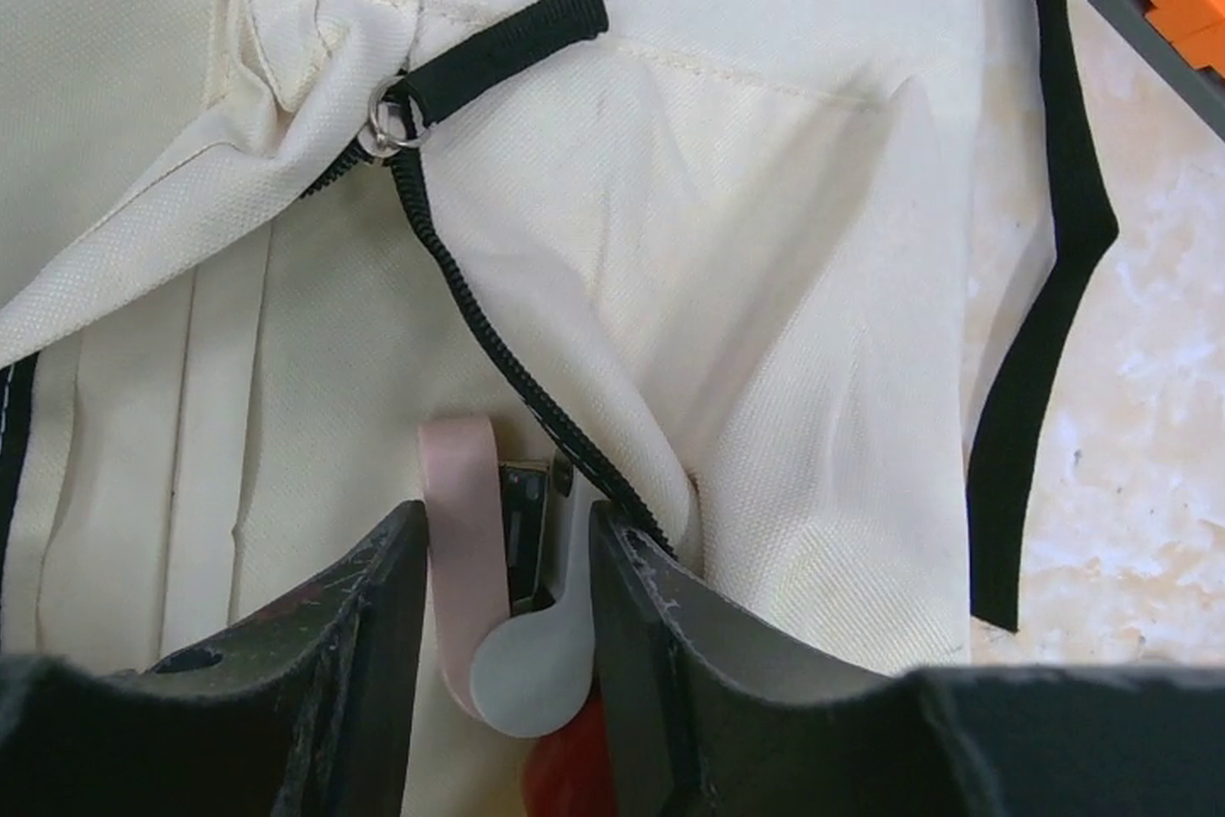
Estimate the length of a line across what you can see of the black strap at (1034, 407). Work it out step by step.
Physical span: about 19.6 cm
Endpoints: (1002, 626), (1081, 89)
Span in pixels = sqrt((1081 - 1002)^2 + (626 - 89)^2) = 543 px
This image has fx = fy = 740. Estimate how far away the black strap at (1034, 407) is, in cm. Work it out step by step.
Distance from the camera = focal length * physical span / span in pixels = 740 * 19.6 / 543 = 26.7 cm
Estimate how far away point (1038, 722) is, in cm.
3.2
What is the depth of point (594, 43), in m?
0.173
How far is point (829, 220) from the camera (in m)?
0.176
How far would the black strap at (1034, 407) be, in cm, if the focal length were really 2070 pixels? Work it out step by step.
Distance from the camera = focal length * physical span / span in pixels = 2070 * 19.6 / 543 = 74.7 cm
